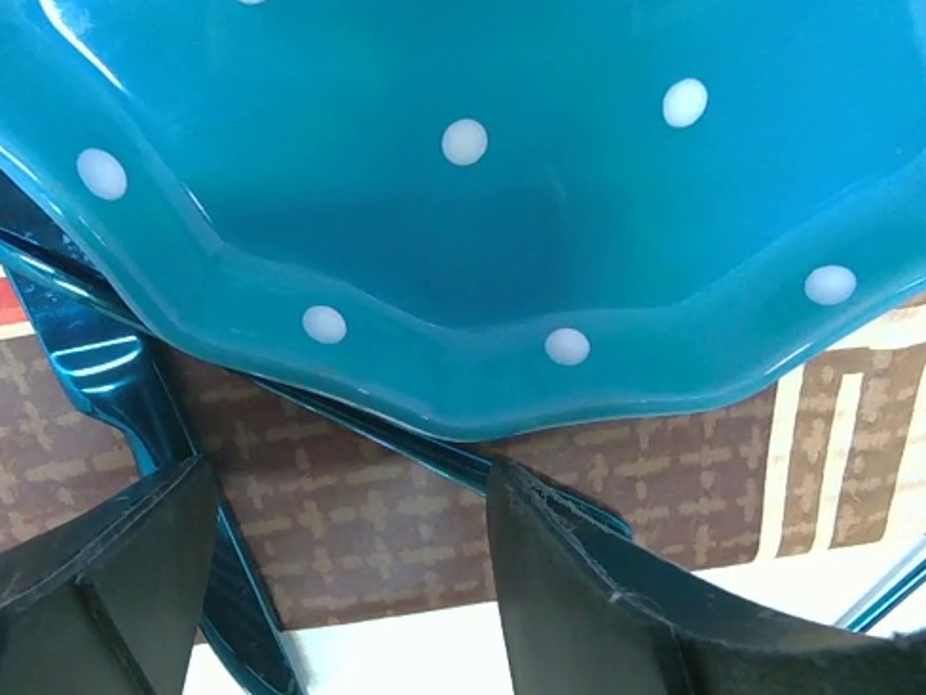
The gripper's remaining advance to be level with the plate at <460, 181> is 2.4 centimetres.
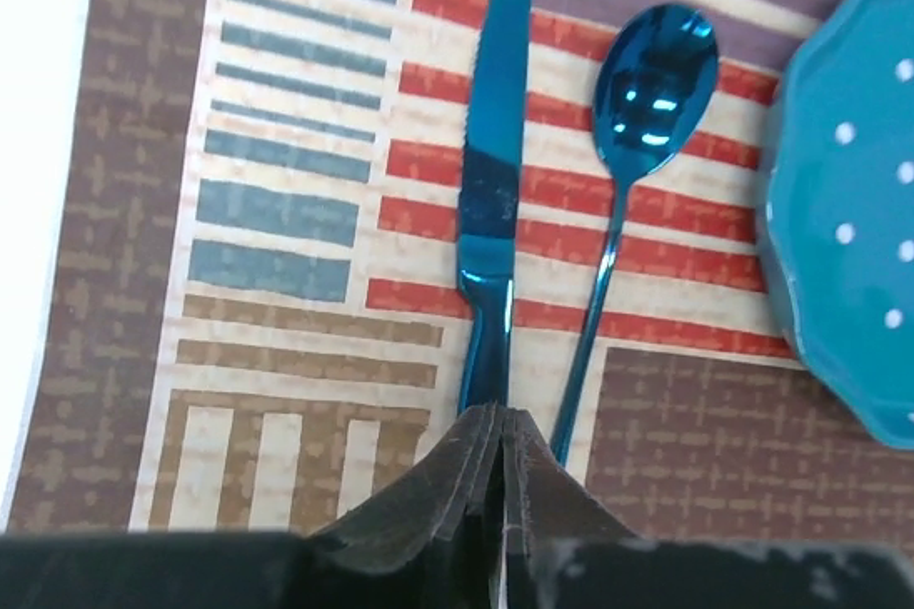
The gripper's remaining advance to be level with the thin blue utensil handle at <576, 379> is 5.2 centimetres.
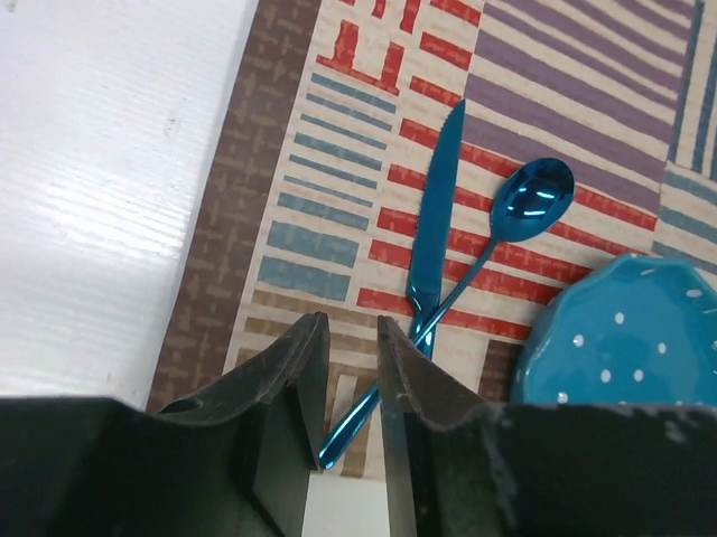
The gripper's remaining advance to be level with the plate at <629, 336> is 6.9 centimetres.
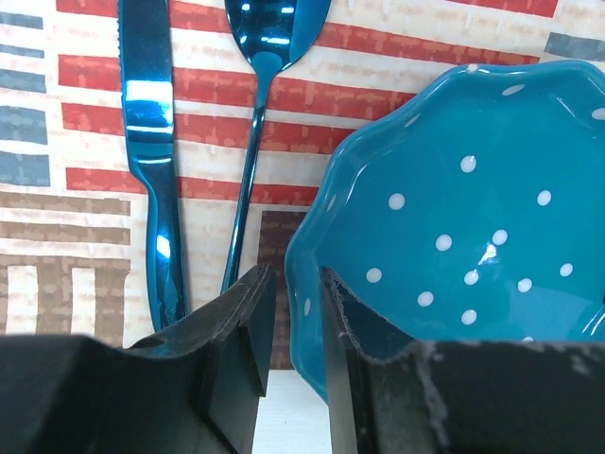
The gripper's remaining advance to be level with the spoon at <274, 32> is 6.4 centimetres.
